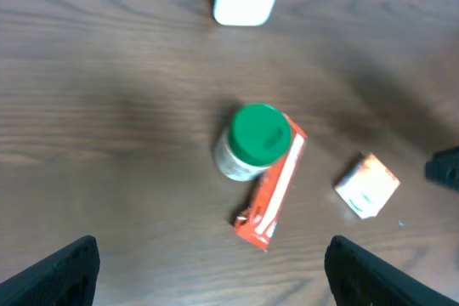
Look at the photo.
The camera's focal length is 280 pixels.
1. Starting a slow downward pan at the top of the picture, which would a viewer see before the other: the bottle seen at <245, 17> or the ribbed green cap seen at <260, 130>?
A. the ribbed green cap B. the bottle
B
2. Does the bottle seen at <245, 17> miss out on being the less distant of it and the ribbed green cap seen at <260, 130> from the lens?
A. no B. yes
B
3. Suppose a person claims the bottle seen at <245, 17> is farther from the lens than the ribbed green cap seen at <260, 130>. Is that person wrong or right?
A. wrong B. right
B
